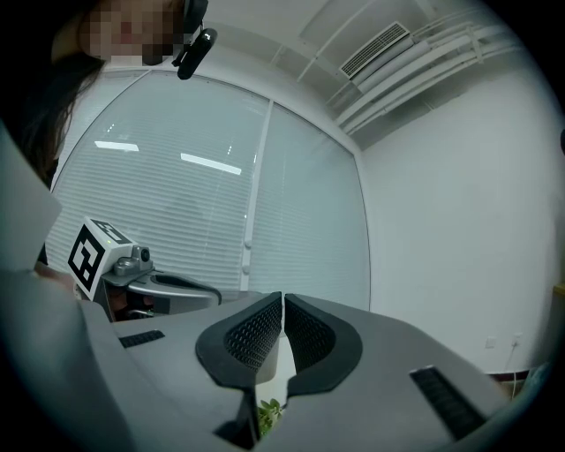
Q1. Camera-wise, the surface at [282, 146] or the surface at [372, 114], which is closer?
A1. the surface at [282, 146]

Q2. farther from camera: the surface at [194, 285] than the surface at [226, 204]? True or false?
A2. false

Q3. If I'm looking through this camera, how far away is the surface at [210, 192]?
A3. 536 millimeters

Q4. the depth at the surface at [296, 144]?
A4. 883 millimeters

